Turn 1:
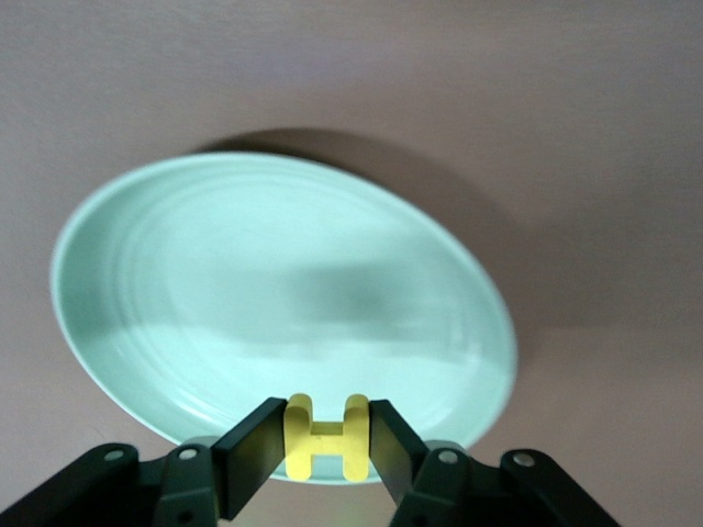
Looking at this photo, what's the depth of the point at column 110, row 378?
About 0.214 metres.
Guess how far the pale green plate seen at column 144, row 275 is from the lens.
About 0.194 metres.
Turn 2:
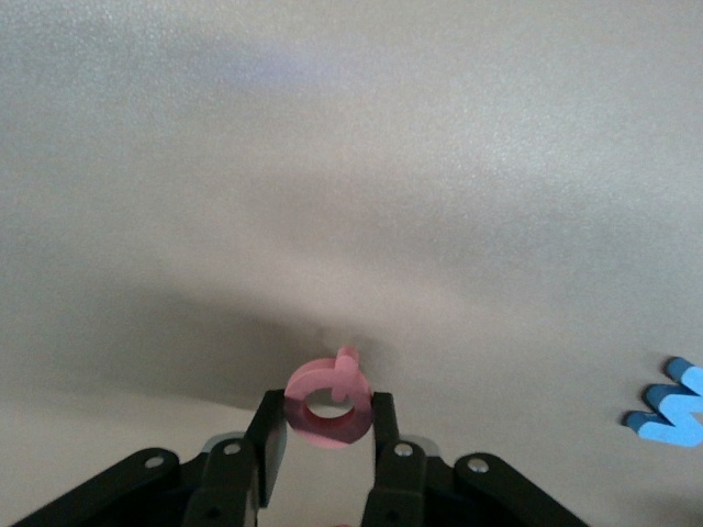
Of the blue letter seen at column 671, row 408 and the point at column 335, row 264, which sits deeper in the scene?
The blue letter seen at column 671, row 408.
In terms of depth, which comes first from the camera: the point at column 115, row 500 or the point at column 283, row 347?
The point at column 115, row 500.
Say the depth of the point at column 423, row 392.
About 0.176 metres.
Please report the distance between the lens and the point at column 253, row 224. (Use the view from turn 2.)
About 0.148 metres.
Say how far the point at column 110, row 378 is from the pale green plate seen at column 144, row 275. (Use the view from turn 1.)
About 0.062 metres.
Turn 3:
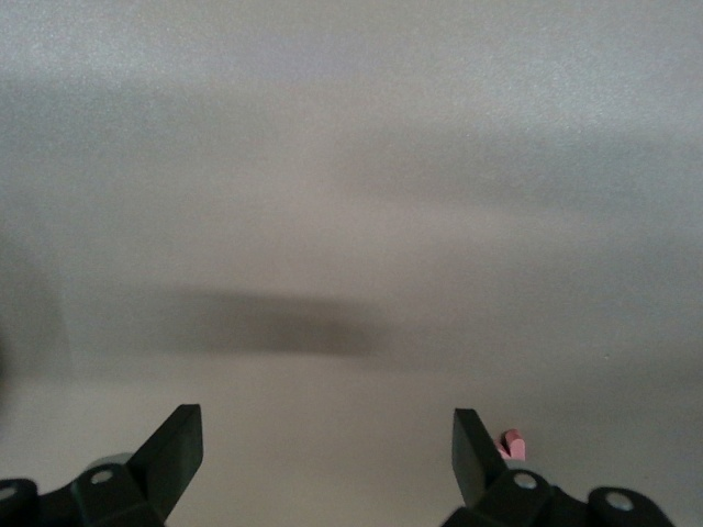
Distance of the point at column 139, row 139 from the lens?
About 0.183 metres.
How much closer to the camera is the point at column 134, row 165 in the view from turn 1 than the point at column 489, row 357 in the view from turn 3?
0.062 metres.
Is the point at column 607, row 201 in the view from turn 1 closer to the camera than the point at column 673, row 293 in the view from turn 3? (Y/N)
Y.
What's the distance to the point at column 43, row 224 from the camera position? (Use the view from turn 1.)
About 0.193 metres.
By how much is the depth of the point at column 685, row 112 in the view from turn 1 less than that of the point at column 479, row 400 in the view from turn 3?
0.107 metres.
